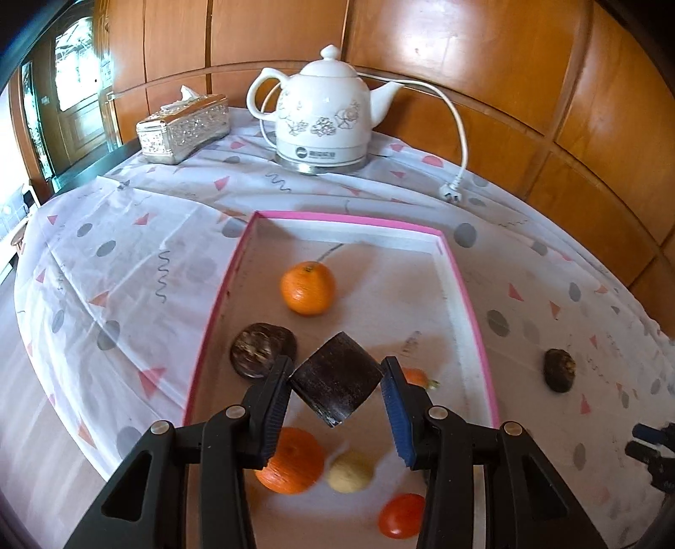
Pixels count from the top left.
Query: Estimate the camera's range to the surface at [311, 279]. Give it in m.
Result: 0.179 m.
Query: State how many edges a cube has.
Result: A cube has 12 edges.
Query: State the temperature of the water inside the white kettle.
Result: I can't tell the temperature of any water in the kettle from a photo.
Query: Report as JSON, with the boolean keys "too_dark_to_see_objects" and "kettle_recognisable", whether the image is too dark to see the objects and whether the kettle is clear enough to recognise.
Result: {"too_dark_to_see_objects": false, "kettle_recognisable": true}
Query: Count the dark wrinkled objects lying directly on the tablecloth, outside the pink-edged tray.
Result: There is one dark wrinkled object on the tablecloth outside the tray.
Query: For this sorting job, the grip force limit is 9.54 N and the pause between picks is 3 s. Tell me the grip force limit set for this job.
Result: The grip force limit is 9.54 N.
